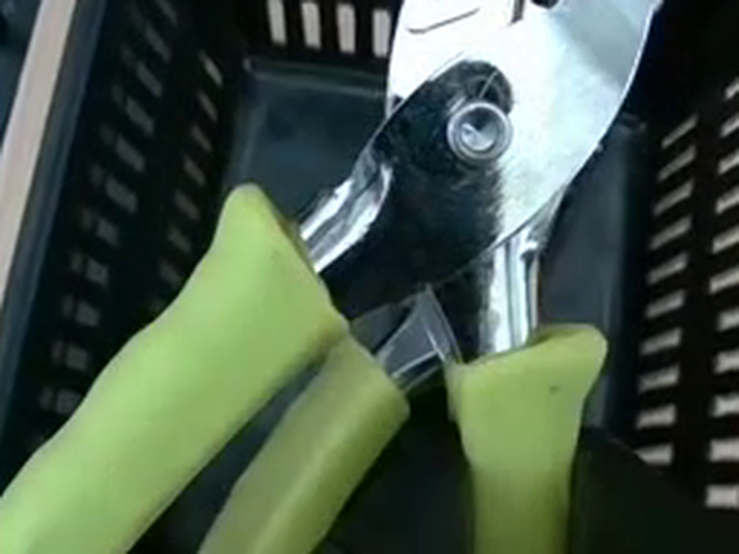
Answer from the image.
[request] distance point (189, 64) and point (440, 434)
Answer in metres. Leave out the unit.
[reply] 0.098
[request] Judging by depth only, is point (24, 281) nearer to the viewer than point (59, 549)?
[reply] no
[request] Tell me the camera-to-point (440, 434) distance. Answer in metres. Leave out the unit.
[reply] 0.101
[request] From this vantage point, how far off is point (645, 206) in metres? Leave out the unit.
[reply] 0.185
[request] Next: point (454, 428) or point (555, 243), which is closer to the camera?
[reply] point (454, 428)
